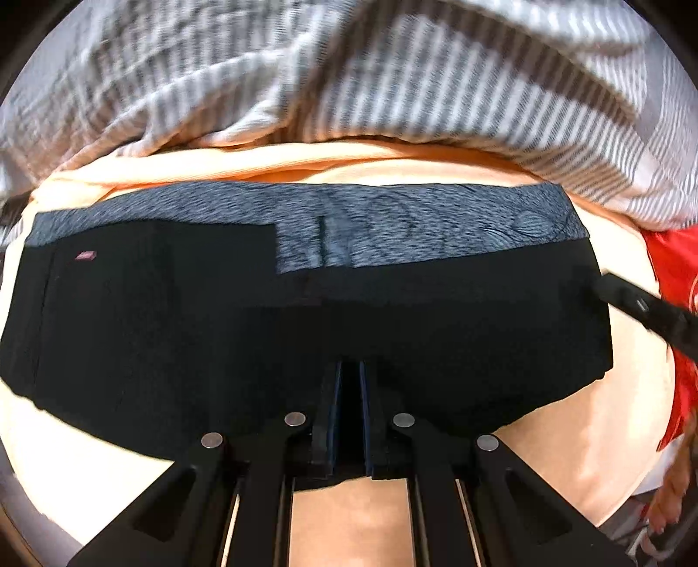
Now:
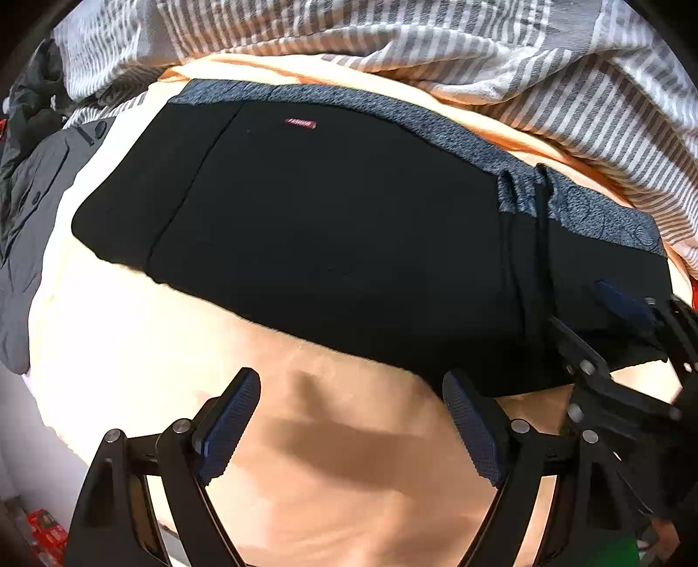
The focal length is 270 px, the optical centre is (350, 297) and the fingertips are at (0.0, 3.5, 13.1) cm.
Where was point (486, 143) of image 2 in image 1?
[260, 189]
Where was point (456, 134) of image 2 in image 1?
[217, 198]
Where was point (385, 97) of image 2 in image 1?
[142, 193]
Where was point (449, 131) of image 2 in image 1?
[209, 198]
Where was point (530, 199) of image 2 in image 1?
[310, 244]
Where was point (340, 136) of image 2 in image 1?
[113, 255]
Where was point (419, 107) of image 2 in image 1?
[176, 186]
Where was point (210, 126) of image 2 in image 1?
[43, 272]
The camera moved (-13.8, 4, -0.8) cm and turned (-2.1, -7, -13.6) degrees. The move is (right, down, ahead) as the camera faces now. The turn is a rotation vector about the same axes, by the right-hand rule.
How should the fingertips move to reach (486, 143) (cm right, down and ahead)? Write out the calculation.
In image 1: (260, 189)
Lens distortion: too large to triangulate
Depth by eye ≈ 18.2 cm
Right of the camera ≈ 11.7 cm
Down from the camera ≈ -13.3 cm
From the fingertips = (right, down, depth) - fingertips = (11.7, -13.3, 18.2) - (0.0, 3.5, 13.1) = (11.7, -16.8, 5.1) cm
If I closed now, would that point be between the fingertips? no
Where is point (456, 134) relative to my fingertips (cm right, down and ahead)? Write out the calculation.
In image 1: (217, 198)
Lens distortion: too large to triangulate
Depth by eye ≈ 17.7 cm
Right of the camera ≈ 8.6 cm
Down from the camera ≈ -13.3 cm
From the fingertips = (right, down, depth) - fingertips = (8.6, -13.3, 17.7) - (0.0, 3.5, 13.1) = (8.6, -16.8, 4.6) cm
If I closed now, would that point be between the fingertips? no
